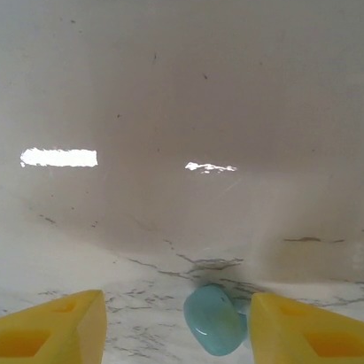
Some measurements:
I'd like to know the width of the teal earbud at pixel <214, 319>. Give it in cm. Roughly is fine.
Answer:
2 cm or so.
What distance separates the teal earbud at pixel <214, 319> from the camera, in cm? Roughly is fine.
Answer:
Estimated at 10 cm.
